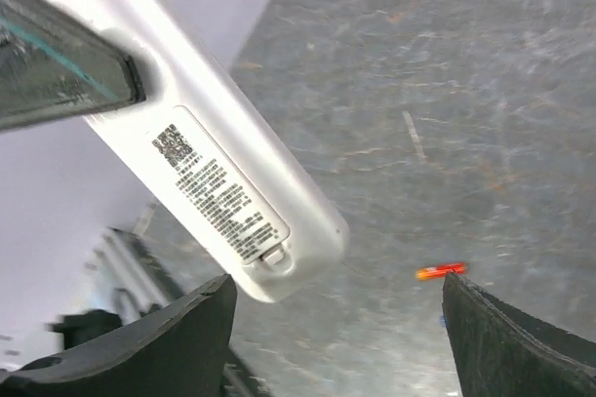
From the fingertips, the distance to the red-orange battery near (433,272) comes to 9.7 inches.
